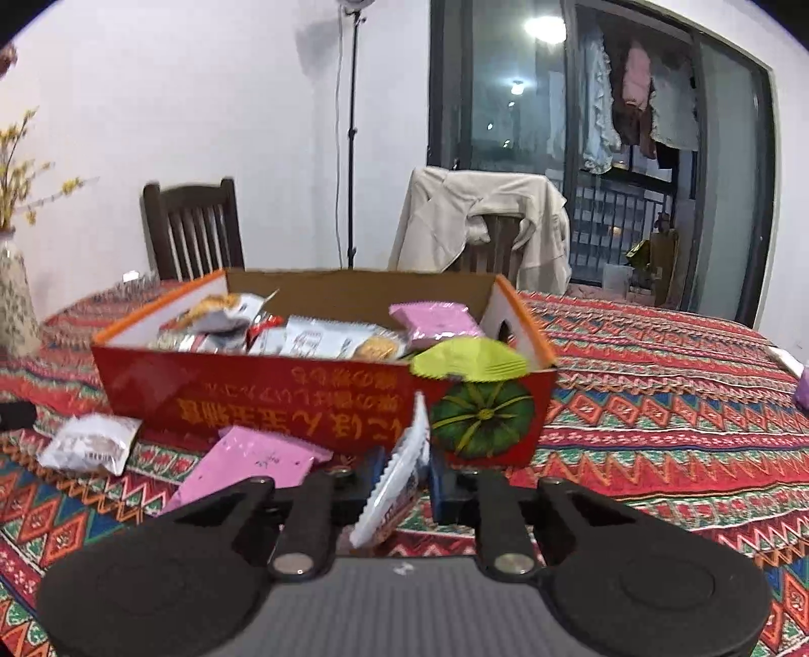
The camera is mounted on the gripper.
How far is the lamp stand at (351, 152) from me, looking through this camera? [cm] ~148.9 centimeters
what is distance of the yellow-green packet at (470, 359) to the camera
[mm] ~192 millimeters
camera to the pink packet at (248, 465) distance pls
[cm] ~18.8 centimeters
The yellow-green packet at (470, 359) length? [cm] ~5.9 centimeters
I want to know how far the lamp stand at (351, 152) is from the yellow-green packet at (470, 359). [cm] ~163.5 centimeters
